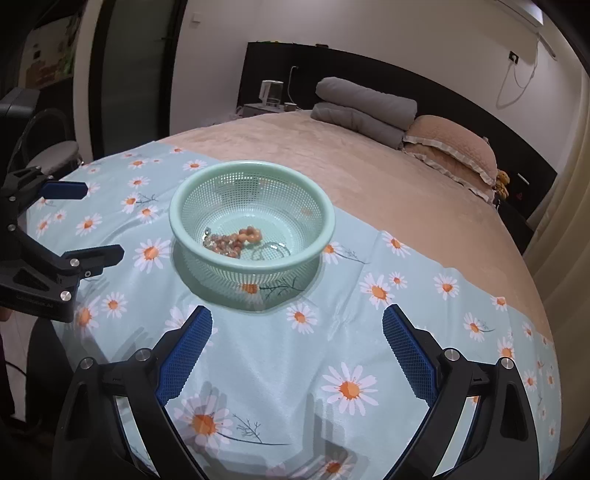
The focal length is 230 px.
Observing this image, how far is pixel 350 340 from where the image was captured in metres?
0.25

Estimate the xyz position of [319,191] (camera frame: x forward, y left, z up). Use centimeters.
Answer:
(31.6, -3.6, 7.8)

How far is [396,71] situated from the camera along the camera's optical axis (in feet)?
3.82

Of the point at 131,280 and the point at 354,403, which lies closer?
the point at 354,403

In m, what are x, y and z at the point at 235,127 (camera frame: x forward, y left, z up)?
(0.799, 0.233, 0.474)

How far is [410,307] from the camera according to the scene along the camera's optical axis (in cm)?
30.1

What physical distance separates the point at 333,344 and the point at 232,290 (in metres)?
0.14

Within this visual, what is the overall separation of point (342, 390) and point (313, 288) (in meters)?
0.14

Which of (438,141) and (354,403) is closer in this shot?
(354,403)

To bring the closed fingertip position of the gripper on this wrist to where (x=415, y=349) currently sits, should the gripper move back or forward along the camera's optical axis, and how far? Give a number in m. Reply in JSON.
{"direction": "back", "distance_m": 0.054}

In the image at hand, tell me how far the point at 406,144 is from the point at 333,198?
107.4cm

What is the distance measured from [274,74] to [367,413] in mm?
2273

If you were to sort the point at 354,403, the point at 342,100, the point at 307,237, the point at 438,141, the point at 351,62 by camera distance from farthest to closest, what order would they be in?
the point at 351,62 > the point at 342,100 > the point at 438,141 > the point at 307,237 > the point at 354,403

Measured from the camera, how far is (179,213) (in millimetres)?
239

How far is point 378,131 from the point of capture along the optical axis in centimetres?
116.4

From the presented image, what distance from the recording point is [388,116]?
1.10 metres

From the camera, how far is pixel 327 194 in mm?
482

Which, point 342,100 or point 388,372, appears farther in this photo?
point 342,100

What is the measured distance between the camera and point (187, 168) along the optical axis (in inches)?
18.37

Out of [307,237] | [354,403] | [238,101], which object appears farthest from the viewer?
[238,101]

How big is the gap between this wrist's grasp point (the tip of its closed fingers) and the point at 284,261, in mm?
95

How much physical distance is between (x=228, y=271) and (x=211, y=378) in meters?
0.11

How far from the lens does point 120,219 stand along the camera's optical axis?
304 mm

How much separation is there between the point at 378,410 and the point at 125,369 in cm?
23.6

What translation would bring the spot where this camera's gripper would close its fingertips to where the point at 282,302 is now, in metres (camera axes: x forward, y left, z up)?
(0.138, 0.015, -0.032)

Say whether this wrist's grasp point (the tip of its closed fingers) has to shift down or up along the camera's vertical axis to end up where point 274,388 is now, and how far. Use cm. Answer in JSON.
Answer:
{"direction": "down", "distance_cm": 10.1}

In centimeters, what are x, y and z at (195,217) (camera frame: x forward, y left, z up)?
(30.5, 14.2, 4.1)
